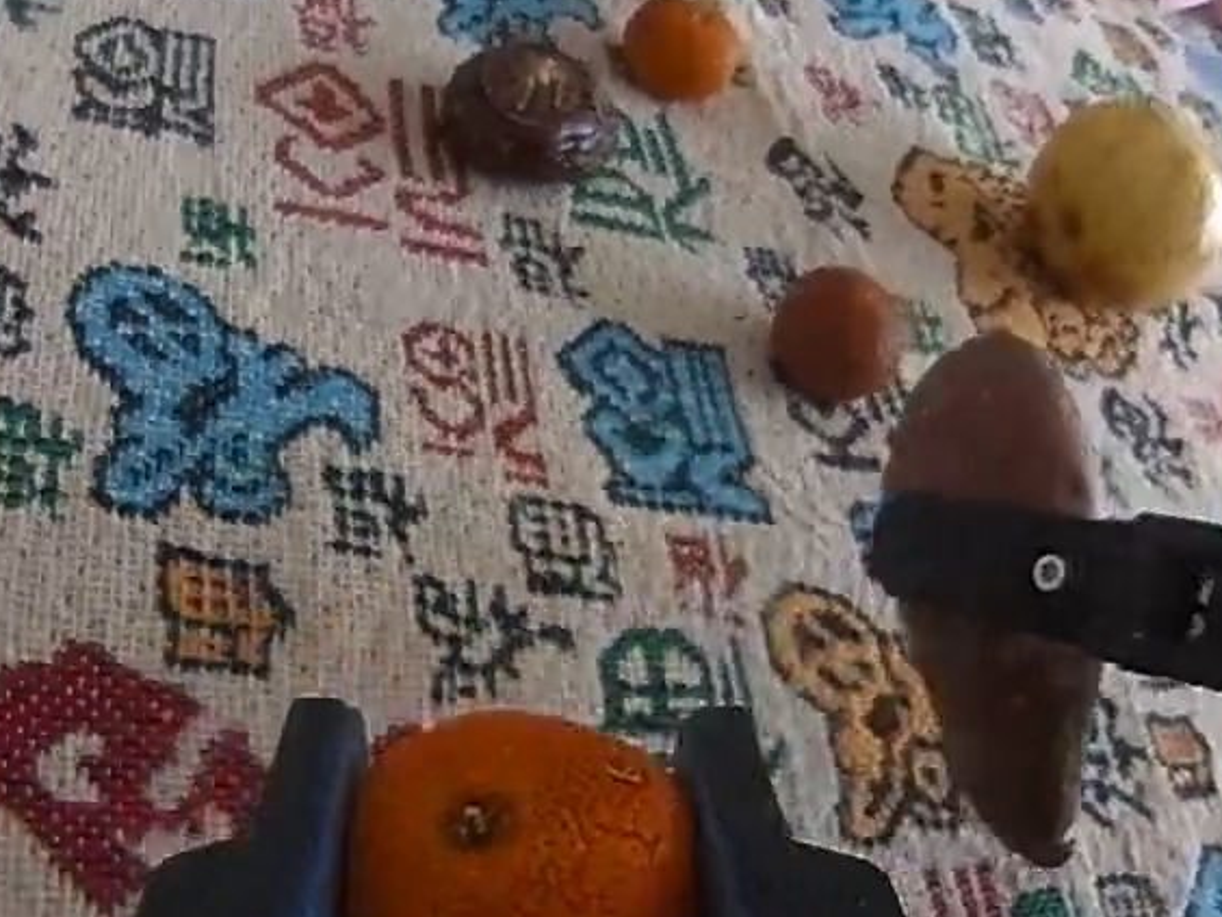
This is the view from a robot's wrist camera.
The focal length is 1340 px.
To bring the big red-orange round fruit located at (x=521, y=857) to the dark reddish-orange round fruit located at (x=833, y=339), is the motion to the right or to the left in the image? Right.
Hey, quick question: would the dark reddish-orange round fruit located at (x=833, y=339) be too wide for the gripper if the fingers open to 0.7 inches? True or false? True.
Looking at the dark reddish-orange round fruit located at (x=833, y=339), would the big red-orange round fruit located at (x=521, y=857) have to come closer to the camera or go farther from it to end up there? Farther.
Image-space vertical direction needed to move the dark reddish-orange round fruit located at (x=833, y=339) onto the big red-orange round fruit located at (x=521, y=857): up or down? Down.
